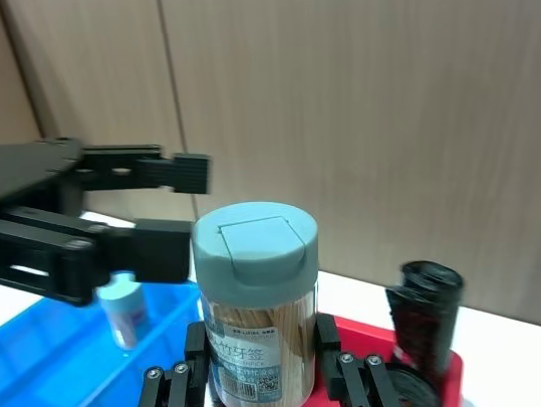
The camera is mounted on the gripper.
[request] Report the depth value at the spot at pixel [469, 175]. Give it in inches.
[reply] Maybe 17.6 in.
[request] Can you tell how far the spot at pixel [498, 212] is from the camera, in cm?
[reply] It's roughly 44.9 cm from the lens.
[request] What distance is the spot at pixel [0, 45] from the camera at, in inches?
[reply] That's 28.1 in.
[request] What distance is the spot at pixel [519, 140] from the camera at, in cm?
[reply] That's 41.0 cm.
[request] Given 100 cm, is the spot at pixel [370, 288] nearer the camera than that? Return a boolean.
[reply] True
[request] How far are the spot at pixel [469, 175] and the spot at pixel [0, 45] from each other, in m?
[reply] 0.816 m
